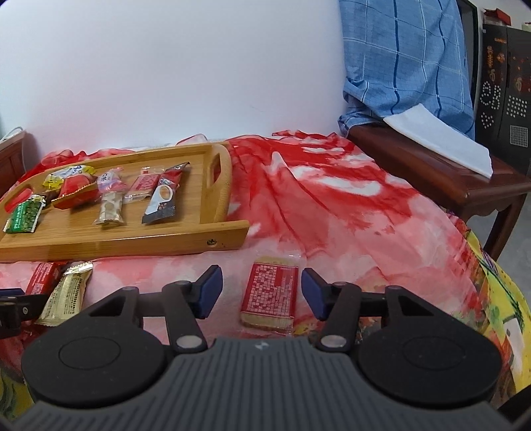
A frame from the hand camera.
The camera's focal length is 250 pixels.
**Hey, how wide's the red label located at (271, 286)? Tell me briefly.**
About 3.6 cm, judging by the image.

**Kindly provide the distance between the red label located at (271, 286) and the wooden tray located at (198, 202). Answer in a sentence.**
It's about 13.7 cm.

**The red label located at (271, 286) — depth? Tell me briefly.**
Close to 17.5 cm.

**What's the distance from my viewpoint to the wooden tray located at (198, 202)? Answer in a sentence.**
The depth is 26.7 cm.

